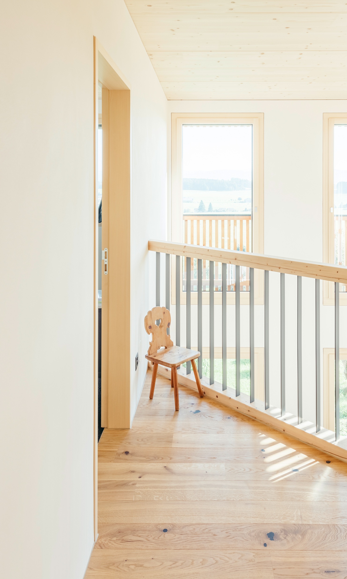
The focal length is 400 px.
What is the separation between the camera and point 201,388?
279cm

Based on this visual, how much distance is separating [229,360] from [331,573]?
3.41m

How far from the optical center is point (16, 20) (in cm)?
81

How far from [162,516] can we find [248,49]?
3.06 metres

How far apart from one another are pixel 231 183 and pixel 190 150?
1.99ft

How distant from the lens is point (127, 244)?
7.50 feet

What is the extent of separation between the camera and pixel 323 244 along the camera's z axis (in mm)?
4500

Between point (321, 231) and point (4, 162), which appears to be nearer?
point (4, 162)

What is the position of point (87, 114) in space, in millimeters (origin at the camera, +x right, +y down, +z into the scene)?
(-297, -604, 1370)

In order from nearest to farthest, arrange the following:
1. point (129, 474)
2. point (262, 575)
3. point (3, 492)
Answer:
point (3, 492), point (262, 575), point (129, 474)

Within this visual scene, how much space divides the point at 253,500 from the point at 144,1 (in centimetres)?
261

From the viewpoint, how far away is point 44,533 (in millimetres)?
990

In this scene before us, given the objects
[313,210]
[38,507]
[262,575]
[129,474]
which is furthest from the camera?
[313,210]

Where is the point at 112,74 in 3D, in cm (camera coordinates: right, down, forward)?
(-30, -104, 193)

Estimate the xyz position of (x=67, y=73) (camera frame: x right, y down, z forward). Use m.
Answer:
(-0.30, -0.62, 1.14)

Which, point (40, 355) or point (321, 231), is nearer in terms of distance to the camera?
point (40, 355)

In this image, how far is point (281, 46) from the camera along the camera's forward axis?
2.87m

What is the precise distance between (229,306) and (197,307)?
0.38 m

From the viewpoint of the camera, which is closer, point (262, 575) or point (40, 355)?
point (40, 355)

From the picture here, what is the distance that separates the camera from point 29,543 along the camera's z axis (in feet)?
2.93

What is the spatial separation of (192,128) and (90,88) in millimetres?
3304

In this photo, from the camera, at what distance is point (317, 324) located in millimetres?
2133

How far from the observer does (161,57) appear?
3057 mm
